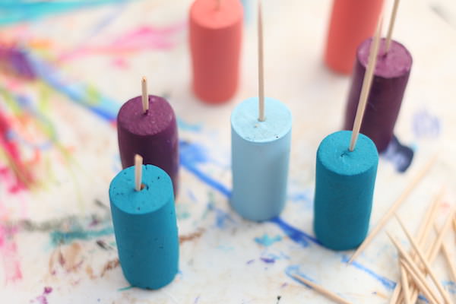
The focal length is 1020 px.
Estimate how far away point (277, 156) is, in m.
0.394
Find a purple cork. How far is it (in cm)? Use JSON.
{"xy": [380, 91], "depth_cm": 40.9}
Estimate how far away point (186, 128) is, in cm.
44.6
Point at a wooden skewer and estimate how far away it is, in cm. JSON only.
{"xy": [365, 86], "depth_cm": 36.2}
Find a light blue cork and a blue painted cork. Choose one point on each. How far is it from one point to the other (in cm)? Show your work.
Light blue cork: at (259, 158), depth: about 39.2 cm
Blue painted cork: at (146, 227), depth: about 36.7 cm
Gap across the image: about 4.8 cm
Depth gap = 39.2 - 36.7 = 2.5 cm
Straight-line distance = sqrt(gap across the image^2 + depth gap^2) = sqrt(4.8^2 + 2.5^2) = 5.4 cm
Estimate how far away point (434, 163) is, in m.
0.429
